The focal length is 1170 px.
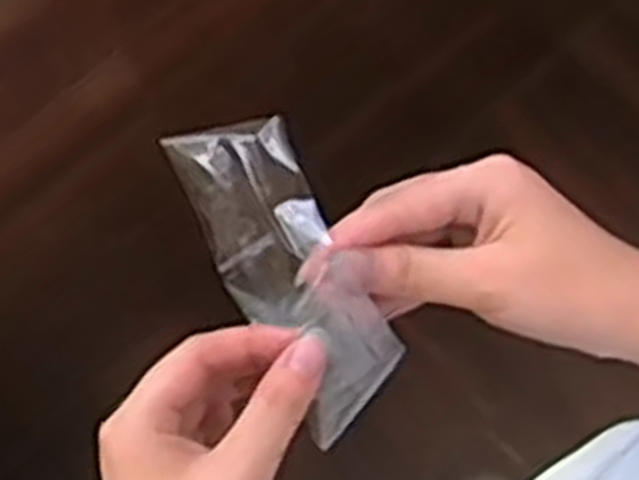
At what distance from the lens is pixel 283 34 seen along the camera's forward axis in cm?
150.3

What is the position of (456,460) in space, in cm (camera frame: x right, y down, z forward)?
(17.2, 27.7, 148.8)

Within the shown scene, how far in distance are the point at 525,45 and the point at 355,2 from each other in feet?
0.77

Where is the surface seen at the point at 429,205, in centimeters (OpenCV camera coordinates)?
(4.0, -1.2, 42.3)

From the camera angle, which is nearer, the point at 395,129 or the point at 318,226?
the point at 318,226

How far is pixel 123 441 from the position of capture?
404 millimetres

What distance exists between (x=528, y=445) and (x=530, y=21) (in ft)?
1.81

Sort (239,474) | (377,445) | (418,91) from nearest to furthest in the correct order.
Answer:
1. (239,474)
2. (377,445)
3. (418,91)

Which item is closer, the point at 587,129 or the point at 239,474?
the point at 239,474

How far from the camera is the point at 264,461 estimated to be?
0.41m

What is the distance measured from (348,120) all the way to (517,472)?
501 mm

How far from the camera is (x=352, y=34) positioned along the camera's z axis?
1.52 m

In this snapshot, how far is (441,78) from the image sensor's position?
1549 mm

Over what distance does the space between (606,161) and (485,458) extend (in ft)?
1.39

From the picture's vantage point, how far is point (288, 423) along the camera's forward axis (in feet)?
1.35

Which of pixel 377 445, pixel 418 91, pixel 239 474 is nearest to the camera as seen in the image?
pixel 239 474

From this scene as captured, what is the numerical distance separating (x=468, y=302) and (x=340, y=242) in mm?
50

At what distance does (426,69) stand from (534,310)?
1.15 m

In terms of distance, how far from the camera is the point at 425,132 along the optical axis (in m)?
1.57

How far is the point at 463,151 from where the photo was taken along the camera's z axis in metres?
1.57

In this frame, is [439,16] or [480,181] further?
[439,16]

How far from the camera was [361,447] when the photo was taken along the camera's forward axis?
1.40 metres

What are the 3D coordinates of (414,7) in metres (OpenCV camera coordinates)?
(0.123, -0.302, 1.524)
